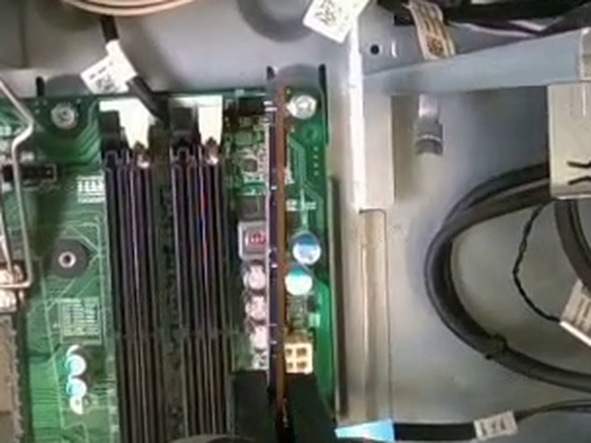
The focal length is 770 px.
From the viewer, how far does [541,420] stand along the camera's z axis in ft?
0.894

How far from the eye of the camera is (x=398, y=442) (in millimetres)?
266

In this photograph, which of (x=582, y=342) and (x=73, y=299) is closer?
(x=73, y=299)

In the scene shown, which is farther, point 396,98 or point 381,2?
point 396,98

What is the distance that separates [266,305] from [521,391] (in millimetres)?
98

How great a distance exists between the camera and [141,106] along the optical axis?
8.63 inches

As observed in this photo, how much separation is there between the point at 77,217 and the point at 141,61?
0.052 meters

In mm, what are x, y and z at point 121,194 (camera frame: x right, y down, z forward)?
(-51, -8, 225)

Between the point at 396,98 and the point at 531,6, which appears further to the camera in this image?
the point at 396,98

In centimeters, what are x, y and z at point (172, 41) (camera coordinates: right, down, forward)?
(-3.8, -5.6, 23.5)

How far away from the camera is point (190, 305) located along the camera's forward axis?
0.231 meters

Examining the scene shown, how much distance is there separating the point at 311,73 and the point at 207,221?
0.189 feet

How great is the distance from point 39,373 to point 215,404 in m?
0.055

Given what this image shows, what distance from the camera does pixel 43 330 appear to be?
23.3cm

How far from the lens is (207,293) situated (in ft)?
0.758

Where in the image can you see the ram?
(279, 246)

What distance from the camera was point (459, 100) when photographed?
0.254 meters

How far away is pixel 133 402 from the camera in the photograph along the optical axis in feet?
0.767
